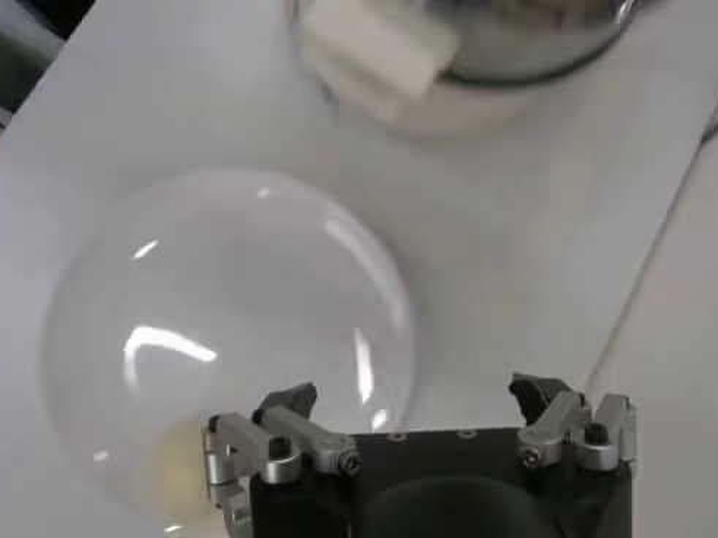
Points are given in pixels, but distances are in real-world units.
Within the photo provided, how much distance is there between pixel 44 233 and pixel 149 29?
20.2cm

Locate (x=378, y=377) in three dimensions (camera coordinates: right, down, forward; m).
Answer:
(0.019, 0.104, 0.456)

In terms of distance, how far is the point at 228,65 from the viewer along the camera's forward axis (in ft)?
1.50

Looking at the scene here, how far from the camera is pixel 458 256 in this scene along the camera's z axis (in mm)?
480

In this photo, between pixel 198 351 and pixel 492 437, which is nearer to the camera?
pixel 492 437

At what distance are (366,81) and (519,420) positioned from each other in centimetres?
35.4

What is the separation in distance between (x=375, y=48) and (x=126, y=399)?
353mm

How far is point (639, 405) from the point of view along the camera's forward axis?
0.49 meters

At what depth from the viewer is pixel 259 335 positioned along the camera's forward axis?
1.464ft

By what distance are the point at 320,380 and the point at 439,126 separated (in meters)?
0.28

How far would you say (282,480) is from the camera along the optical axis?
0.14m

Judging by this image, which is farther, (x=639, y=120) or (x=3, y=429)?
(x=639, y=120)

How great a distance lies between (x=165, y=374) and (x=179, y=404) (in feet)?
0.09

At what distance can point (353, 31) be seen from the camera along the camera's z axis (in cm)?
27.7

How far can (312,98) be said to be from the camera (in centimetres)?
46.8

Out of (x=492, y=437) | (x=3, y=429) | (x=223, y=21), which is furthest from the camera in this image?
(x=223, y=21)

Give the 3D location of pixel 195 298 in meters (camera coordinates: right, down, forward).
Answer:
(-0.146, 0.027, 0.440)

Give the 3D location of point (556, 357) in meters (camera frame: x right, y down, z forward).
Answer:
(0.206, 0.092, 0.486)

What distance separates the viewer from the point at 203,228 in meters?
0.44

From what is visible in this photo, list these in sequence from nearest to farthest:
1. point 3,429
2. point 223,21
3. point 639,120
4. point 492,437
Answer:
point 492,437 → point 3,429 → point 223,21 → point 639,120

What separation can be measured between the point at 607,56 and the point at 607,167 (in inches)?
4.84

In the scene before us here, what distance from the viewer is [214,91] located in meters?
0.45
